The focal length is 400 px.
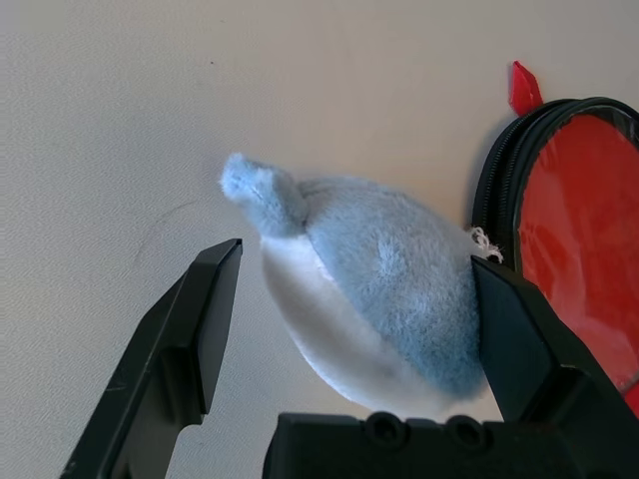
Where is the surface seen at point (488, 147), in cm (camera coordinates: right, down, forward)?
(9.2, -5.2, 21.5)

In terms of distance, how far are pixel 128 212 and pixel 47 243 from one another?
2.9 centimetres

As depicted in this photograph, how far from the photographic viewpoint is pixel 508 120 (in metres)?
0.222

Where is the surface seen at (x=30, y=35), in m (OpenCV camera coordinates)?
(-0.107, -0.077, 0.146)

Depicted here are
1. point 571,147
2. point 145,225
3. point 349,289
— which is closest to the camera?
point 349,289

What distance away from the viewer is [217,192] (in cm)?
16.3

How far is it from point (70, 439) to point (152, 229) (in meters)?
0.080

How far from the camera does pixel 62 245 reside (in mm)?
143

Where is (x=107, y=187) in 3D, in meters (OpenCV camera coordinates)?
(-0.081, -0.021, 0.150)

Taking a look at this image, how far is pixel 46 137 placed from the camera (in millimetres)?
144

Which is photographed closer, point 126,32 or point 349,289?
point 349,289

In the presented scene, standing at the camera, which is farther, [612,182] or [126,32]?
[612,182]

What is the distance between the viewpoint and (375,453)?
2.23 inches

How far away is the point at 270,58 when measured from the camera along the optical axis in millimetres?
175

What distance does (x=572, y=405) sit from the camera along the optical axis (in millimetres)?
78

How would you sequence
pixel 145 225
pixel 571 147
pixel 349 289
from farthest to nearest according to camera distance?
pixel 571 147, pixel 145 225, pixel 349 289

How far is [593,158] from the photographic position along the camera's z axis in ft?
0.784

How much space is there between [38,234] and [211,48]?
0.329ft

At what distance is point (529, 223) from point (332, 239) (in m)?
0.157

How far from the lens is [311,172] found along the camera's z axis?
17.7 centimetres

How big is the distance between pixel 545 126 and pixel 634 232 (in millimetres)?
115

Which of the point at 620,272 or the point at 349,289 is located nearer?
the point at 349,289

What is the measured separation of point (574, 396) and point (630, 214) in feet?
0.764
